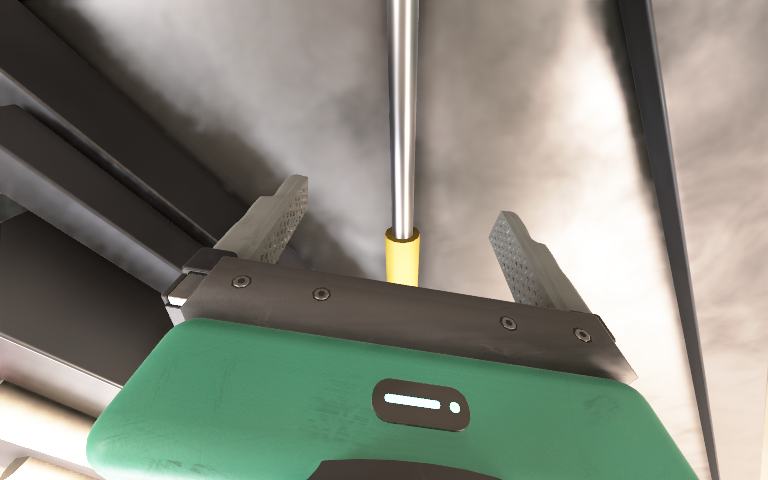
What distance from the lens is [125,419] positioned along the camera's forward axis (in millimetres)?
45

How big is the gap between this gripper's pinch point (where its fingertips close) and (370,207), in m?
0.052

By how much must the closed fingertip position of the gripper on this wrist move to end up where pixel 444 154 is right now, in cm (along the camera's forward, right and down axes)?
(2.0, 2.9, -3.8)

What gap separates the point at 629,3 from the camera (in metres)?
0.129

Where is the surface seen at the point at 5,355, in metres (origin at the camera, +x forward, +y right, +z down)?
(0.142, -0.194, 0.059)

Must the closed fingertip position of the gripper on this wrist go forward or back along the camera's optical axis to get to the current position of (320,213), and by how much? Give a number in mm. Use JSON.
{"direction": "forward", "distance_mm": 53}

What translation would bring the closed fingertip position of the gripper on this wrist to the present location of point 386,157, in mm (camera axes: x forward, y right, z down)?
(24, -9, -37)

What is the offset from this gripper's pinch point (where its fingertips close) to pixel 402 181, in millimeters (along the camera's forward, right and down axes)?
(12, 1, -18)

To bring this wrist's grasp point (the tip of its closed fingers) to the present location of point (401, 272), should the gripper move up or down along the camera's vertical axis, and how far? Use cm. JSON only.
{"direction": "down", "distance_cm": 4.4}

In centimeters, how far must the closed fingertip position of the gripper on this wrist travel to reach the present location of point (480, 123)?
7.3

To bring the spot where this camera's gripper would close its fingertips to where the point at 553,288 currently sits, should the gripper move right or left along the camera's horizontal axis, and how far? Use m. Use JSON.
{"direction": "right", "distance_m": 0.056}

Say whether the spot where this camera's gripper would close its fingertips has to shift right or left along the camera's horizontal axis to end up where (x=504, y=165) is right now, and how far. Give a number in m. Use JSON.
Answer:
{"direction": "right", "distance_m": 0.070}

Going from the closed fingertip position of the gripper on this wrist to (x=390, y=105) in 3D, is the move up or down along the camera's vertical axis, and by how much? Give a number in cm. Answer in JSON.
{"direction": "up", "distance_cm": 5.7}

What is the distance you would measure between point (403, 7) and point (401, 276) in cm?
16.1

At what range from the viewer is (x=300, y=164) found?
0.194m

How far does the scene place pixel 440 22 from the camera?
0.473 feet

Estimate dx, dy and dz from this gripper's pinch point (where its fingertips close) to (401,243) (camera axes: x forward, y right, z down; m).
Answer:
(0.033, 0.001, 0.021)

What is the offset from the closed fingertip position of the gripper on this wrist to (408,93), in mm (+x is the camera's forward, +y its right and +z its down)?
(-15, 2, -60)
